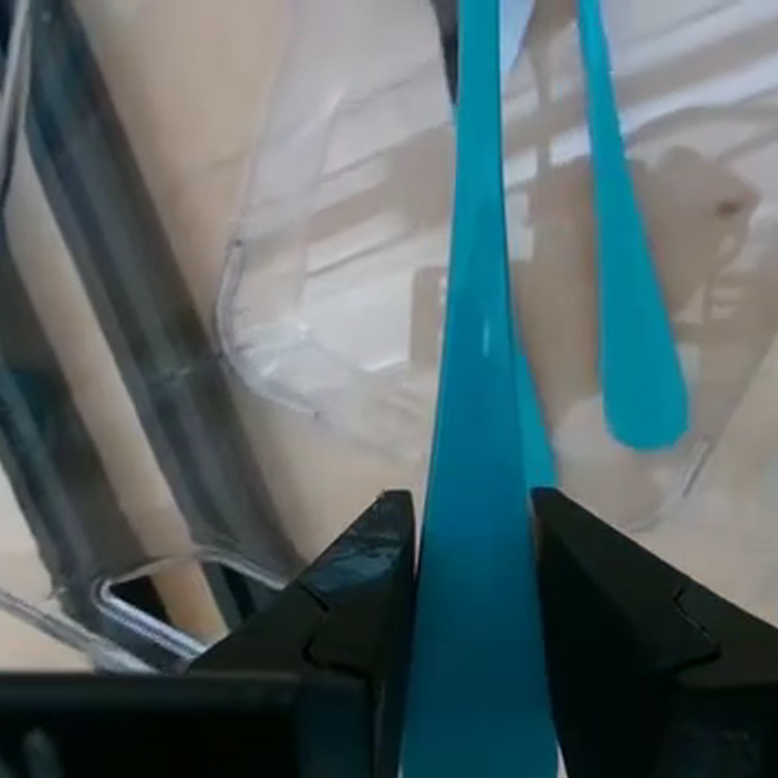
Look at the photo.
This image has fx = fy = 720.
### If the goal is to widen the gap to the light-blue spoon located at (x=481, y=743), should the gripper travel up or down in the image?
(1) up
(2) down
1

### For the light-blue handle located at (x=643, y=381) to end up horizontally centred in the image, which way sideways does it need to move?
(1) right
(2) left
2

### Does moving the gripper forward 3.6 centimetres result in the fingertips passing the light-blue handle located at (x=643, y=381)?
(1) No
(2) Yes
1

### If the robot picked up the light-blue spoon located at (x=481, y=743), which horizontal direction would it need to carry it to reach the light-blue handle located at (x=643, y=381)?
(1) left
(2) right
2

